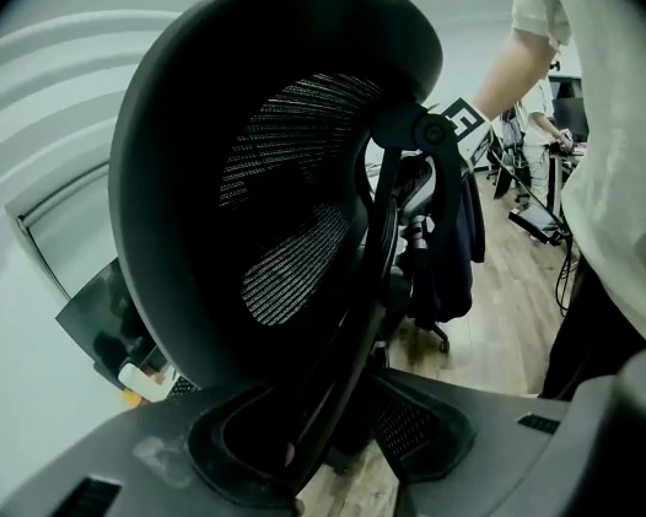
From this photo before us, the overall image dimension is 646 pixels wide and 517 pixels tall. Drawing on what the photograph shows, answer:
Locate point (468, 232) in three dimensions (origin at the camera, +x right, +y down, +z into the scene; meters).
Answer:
(0.524, -0.105, 0.571)

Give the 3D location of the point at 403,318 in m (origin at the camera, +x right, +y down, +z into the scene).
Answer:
(0.547, 0.400, 1.150)

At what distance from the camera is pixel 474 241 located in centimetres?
65.1

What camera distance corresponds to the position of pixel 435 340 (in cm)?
97.2

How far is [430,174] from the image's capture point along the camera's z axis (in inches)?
9.65

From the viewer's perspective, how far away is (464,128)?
0.190m

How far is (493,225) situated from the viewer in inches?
62.15

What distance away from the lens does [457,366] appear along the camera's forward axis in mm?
784

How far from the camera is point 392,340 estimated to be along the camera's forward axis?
1.104 m

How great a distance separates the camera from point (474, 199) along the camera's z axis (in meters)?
0.583

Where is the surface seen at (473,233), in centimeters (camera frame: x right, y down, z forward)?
(59.9, -11.2, 62.4)

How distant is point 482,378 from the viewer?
663mm
